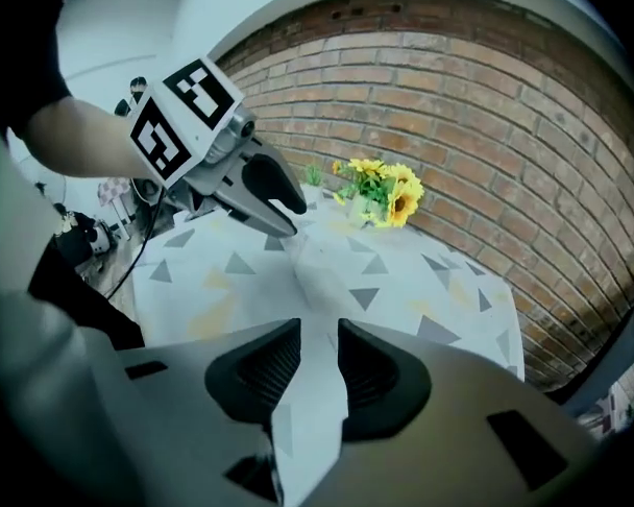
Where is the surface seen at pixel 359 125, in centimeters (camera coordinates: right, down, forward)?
(11.9, -36.6, 36.4)

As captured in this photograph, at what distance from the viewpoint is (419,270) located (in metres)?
0.295

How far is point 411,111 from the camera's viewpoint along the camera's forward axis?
26.4 centimetres

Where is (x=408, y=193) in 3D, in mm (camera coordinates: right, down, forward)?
(187, -122, 282)

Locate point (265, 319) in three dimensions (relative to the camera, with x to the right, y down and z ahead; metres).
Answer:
(-0.069, 0.089, 0.198)

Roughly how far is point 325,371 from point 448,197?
455 mm

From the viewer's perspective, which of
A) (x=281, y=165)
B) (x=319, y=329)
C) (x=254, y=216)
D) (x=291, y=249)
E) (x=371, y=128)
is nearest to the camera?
(x=254, y=216)

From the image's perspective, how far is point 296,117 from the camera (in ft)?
1.528

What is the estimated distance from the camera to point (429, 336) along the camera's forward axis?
0.191 m

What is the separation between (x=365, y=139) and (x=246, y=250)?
43.0cm

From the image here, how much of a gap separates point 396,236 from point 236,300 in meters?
0.383

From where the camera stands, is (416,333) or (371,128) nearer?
(416,333)

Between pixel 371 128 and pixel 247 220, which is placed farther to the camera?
pixel 371 128

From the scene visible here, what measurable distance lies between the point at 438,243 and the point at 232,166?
49.6 centimetres

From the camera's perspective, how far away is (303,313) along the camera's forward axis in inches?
8.32

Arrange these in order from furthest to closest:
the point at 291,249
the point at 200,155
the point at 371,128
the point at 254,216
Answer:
the point at 371,128
the point at 291,249
the point at 254,216
the point at 200,155

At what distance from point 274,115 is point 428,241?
0.742 metres

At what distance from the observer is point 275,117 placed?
0.517 metres

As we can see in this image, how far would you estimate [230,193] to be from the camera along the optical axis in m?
0.123

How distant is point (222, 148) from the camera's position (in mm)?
106

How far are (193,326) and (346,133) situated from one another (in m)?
0.573

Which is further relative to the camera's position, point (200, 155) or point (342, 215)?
point (342, 215)

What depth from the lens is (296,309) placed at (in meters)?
0.215
